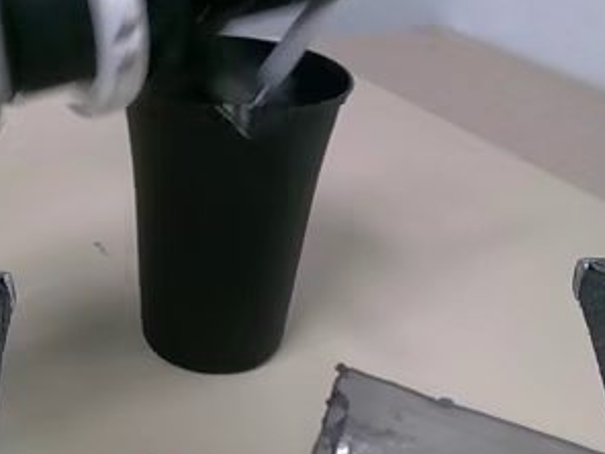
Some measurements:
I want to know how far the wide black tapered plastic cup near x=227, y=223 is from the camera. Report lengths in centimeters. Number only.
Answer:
27.6
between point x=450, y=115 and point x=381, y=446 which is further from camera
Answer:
point x=450, y=115
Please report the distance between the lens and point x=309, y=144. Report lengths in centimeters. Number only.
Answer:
27.4
